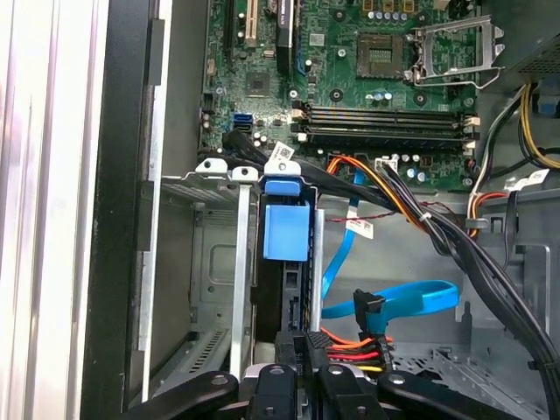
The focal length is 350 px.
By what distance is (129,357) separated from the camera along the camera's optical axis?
0.151 metres

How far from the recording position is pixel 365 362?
172 mm

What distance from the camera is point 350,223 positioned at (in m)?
0.258

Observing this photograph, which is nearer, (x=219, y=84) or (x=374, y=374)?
(x=374, y=374)

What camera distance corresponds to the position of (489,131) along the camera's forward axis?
0.999 feet

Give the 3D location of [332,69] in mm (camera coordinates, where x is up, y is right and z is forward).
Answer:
(130, 49, 312)

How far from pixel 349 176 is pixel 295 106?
0.075 m

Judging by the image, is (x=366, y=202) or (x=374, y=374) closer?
(x=374, y=374)

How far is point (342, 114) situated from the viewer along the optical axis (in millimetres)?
304

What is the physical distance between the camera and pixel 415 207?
0.816 feet

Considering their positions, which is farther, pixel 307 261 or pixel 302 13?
pixel 302 13

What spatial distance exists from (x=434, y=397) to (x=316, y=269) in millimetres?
85

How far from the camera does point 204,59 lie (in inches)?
12.40

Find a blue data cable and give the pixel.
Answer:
(411,302)

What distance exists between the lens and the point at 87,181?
13.06 inches

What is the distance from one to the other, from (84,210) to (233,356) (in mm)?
243

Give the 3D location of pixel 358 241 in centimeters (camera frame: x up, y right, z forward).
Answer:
(-2.5, 7.5, 32.2)

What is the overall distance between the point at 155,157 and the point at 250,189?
47 millimetres
